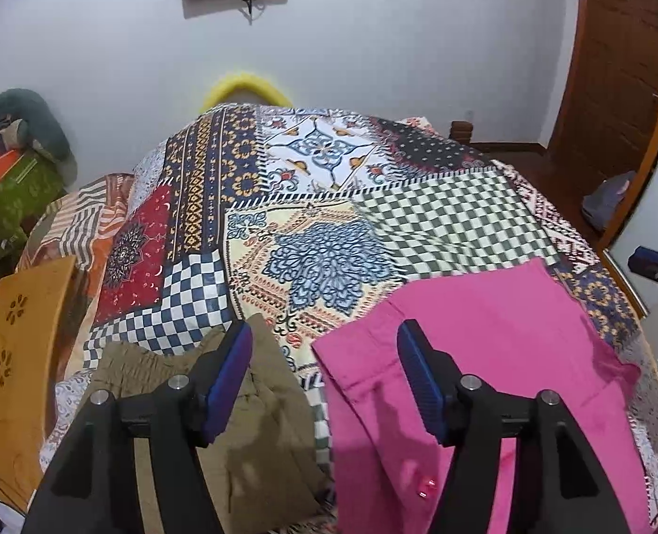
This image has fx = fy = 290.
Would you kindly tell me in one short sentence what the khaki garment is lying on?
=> The khaki garment is lying on a patchwork-patterned bedspread.
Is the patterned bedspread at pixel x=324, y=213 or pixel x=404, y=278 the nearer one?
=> Pixel x=404, y=278
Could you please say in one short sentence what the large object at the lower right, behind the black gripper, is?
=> It is a bright pink shirt.
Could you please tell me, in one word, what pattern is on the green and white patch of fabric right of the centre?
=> Checkered
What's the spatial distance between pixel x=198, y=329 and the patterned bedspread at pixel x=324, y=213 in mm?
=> 210 mm
